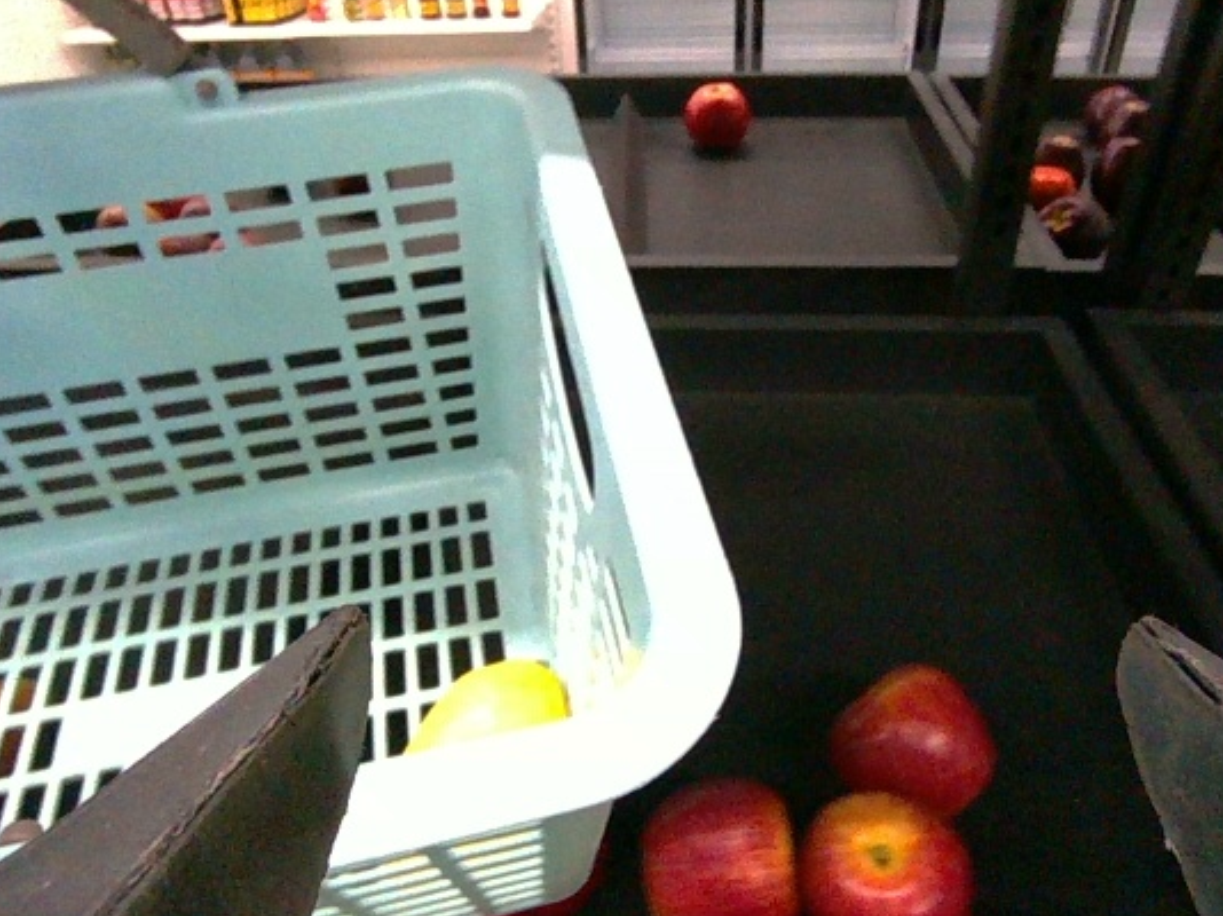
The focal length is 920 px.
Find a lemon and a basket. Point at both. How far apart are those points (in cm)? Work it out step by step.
Lemon: at (502, 695), depth ≈ 35.1 cm
Basket: at (360, 374), depth ≈ 39.5 cm
Difference across the image ≈ 14.5 cm
Depth difference = 39.5 - 35.1 = 4.4 cm
Distance = sqrt(difference across the image^2 + depth difference^2) = sqrt(14.5^2 + 4.4^2) = 15.2 cm
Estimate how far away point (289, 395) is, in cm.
39.4
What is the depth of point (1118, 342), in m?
0.810
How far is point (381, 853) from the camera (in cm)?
14.5
